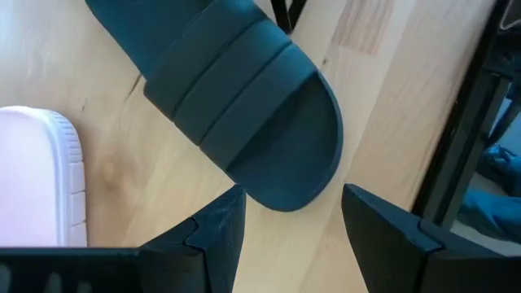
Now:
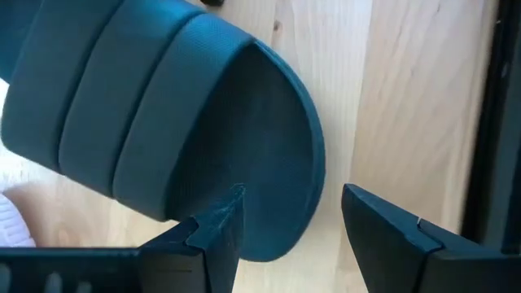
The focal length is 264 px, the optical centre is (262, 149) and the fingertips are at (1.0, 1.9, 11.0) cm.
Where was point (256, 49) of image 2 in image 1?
[317, 77]
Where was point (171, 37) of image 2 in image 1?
[272, 58]
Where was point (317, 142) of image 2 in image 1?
[339, 146]
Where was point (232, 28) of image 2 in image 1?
[308, 60]
